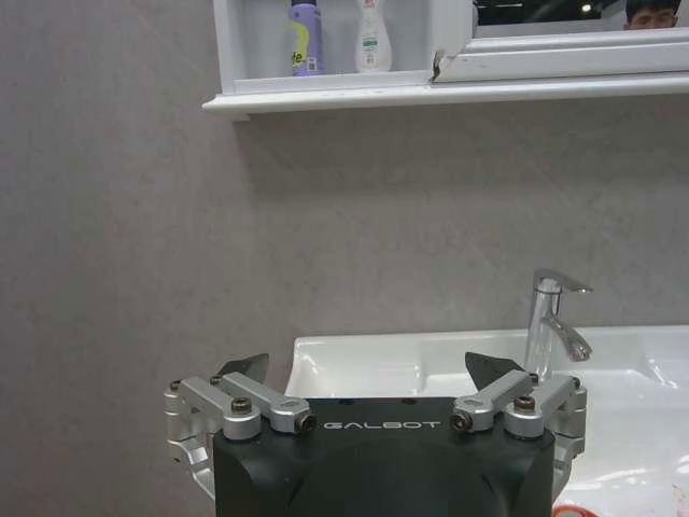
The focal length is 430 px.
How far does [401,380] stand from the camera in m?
0.672

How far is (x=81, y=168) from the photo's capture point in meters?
0.672

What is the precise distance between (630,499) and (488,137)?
544 mm

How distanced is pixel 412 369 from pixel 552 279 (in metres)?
0.252

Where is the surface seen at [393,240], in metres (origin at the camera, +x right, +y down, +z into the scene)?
(0.076, -0.037, 0.684)

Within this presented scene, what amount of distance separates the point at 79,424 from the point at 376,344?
0.583 meters

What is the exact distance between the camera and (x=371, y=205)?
67.1cm

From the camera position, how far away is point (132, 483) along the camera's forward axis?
0.822 metres

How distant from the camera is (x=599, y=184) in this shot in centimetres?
65.4

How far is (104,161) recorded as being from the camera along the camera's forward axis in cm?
66.8

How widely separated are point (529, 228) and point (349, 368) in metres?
0.364

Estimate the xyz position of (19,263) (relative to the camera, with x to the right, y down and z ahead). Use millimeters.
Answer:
(-553, -1, 713)

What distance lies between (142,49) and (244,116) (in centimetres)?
18.4

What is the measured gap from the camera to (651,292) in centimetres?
69.4

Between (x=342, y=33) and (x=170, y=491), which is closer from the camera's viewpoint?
(x=342, y=33)

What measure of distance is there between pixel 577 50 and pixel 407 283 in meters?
0.393

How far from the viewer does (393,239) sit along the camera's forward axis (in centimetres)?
68.3

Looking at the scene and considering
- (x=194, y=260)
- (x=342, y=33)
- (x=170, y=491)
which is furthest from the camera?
(x=170, y=491)

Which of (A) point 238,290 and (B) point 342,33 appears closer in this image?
(B) point 342,33

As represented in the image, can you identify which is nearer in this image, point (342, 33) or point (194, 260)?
point (342, 33)

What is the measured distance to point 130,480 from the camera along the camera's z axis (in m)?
0.820

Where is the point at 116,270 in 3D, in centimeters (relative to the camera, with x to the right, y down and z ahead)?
(-38.7, 1.2, 71.3)

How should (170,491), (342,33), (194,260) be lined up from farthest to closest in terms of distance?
(170,491) > (194,260) > (342,33)
